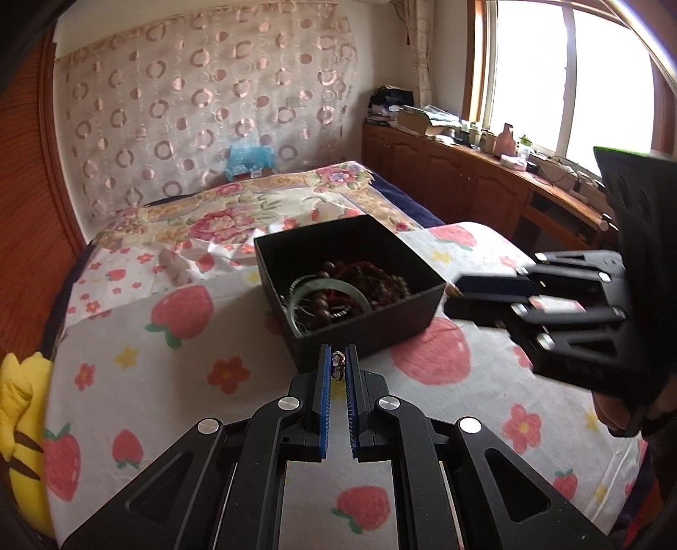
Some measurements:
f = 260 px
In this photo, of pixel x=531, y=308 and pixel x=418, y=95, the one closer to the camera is pixel x=531, y=308.
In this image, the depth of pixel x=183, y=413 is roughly sixteen centimetres.
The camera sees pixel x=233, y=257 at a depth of seventy-four centimetres.
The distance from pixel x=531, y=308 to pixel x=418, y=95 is two hundred nineteen centimetres.
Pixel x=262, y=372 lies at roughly twenty centimetres from the camera.
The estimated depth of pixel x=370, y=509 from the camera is twelve centimetres.
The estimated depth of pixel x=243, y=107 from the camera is one hundred forty-seven centimetres.
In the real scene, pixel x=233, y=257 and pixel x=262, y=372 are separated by sixty-three centimetres, point to point.
